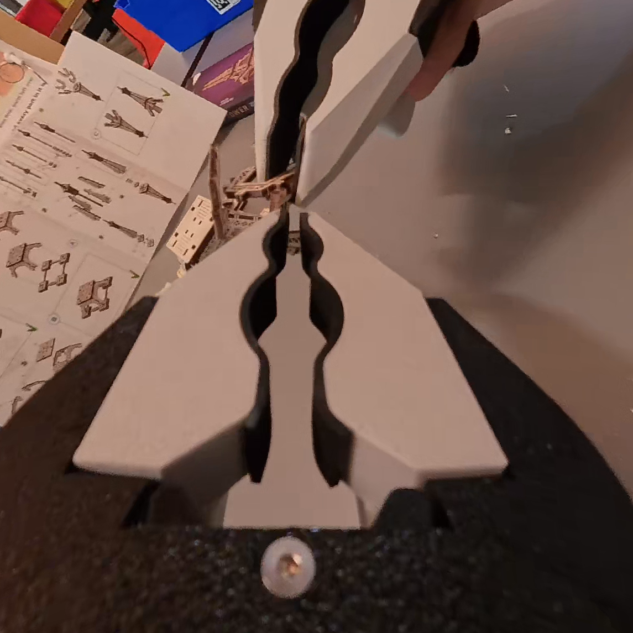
Along the camera's viewing axis, the spot at pixel x=435, y=75 is 6.8 inches out.
Depth-wise, of the spot at pixel x=212, y=590 and the spot at pixel x=17, y=375, the nearer is the spot at pixel x=212, y=590.
The spot at pixel x=223, y=223 appears at a camera distance of 6.1 inches.
The camera's distance to the spot at pixel x=156, y=390 comes out to 3.0 inches.
The 3D distance between the spot at pixel x=17, y=375 and the spot at pixel x=240, y=433 comes to 14.5 inches.
Of the spot at pixel x=240, y=433 and the spot at pixel x=386, y=92, the more remote from the camera is the spot at pixel x=386, y=92.
